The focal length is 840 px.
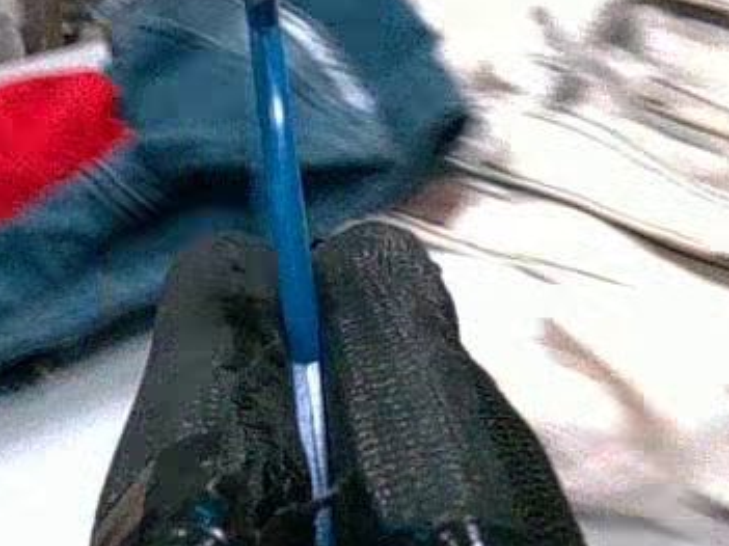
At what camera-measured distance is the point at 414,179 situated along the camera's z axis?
32.6cm

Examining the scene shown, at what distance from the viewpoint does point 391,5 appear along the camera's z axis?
14.60 inches

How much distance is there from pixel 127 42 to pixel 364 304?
1.333ft

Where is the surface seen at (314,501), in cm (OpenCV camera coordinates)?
(-0.4, 1.7, 6.4)

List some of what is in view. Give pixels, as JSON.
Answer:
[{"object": "blue hanger", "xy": [277, 169]}]

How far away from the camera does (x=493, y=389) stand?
73 mm

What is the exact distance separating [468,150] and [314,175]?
6.1 centimetres

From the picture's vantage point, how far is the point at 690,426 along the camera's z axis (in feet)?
0.702

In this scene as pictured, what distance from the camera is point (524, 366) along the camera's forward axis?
250 millimetres

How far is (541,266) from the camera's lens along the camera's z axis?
0.955ft

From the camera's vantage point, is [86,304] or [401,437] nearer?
[401,437]

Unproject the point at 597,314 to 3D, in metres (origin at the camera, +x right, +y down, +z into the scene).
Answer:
(0.065, 0.011, 0.250)

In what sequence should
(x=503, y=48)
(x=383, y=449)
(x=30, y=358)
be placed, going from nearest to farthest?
(x=383, y=449), (x=30, y=358), (x=503, y=48)

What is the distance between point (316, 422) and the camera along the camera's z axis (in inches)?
2.80

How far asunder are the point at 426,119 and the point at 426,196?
0.031m

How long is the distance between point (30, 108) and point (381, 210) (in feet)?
0.718

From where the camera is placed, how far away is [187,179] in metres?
0.331

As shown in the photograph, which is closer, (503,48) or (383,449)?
(383,449)
